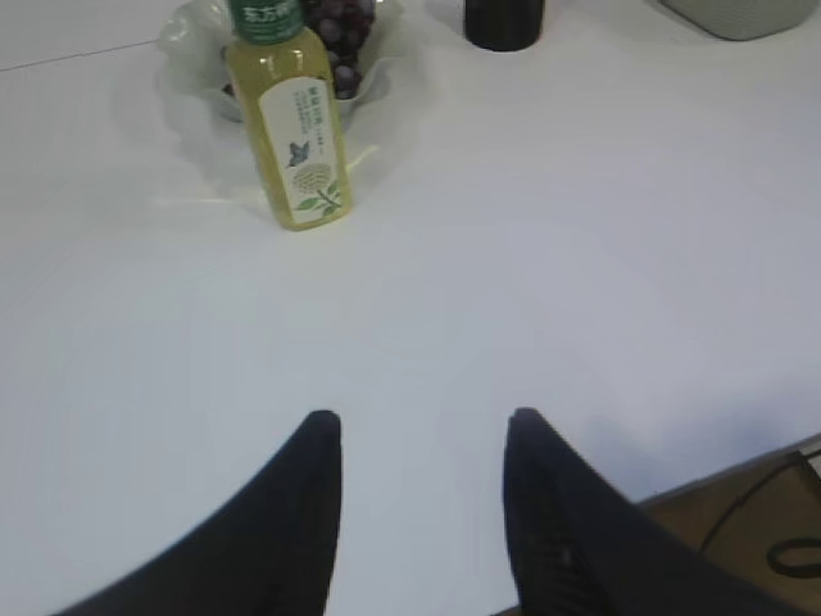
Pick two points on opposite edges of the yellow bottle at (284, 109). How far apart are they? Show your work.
Actual span ~ 5.8 cm
Opposite edges: (246, 120), (334, 97)
Apparent span = sqrt((334 - 246)**2 + (120 - 97)**2) = 91 px
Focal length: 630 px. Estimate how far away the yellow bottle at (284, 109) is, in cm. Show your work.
Depth = focal length * actual span / apparent span = 630 * 5.8 / 91 = 40.2 cm
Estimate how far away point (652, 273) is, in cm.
45.1
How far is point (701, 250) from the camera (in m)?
0.46
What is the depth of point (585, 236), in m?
0.47
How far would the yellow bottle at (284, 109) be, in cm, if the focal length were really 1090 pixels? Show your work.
Depth = focal length * actual span / apparent span = 1090 * 5.8 / 91 = 69.5 cm
